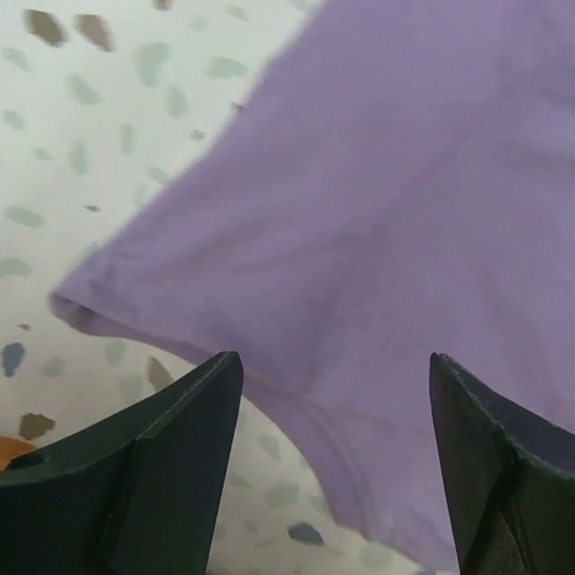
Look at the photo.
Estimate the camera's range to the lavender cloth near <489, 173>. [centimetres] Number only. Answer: 24.5
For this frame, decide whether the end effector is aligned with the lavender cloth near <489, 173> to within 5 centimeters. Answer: No
